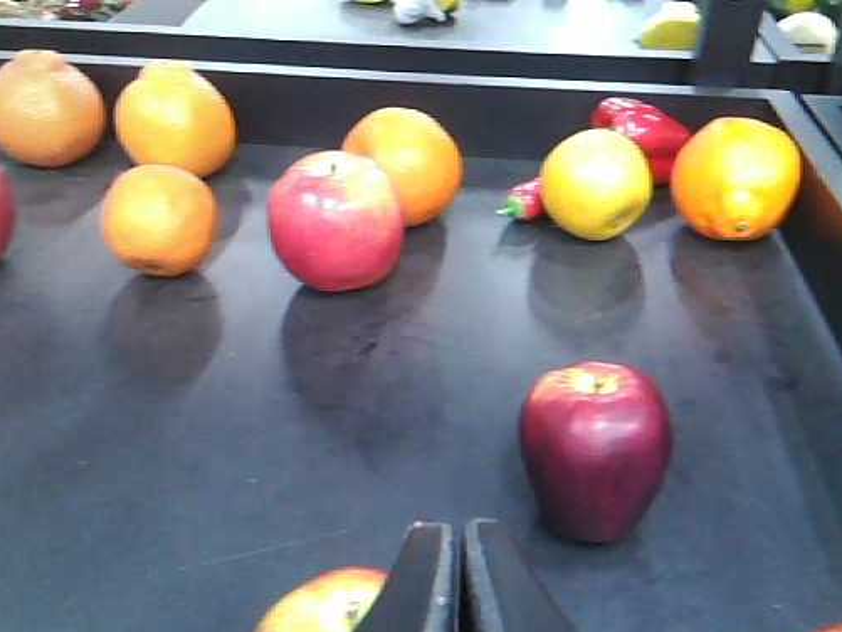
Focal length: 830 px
Does a leftward nudge carry the tray seen at (x=148, y=454) toward the centre or away from the centre of the image?
Away from the centre
If the bright red apple must end up exactly halfway across the photo, which way does it travel, right or left?
Left
Moving the bright red apple away from the photo's centre by pushing: which side is the pusher on, right or left?
Left
